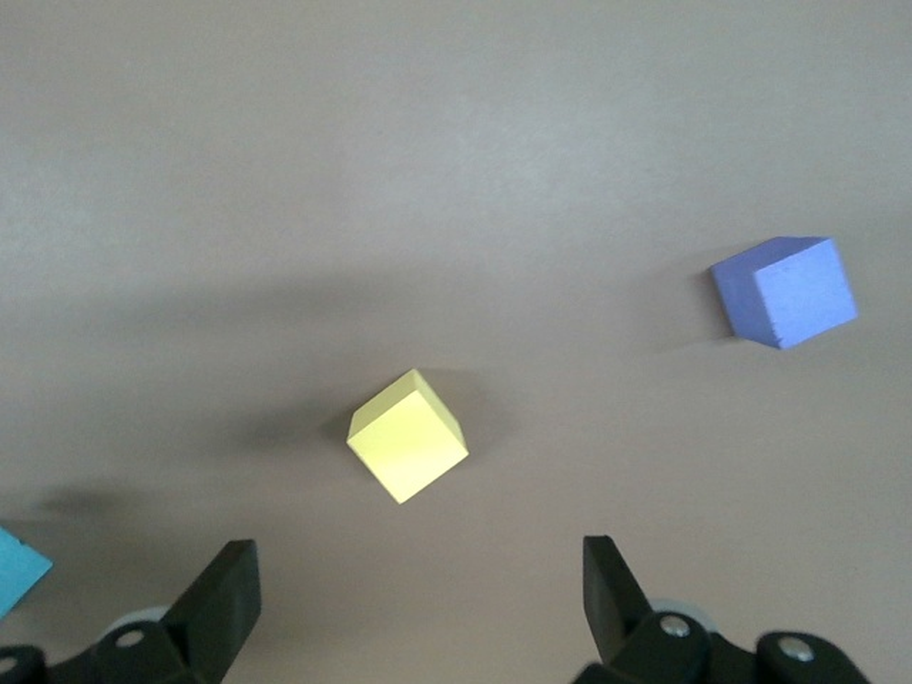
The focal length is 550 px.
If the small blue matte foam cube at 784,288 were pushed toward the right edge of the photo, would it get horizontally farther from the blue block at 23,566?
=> Yes.
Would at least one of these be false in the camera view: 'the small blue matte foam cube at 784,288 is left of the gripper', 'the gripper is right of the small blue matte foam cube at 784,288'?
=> Yes.
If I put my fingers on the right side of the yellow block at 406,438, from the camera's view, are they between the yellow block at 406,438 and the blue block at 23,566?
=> No.
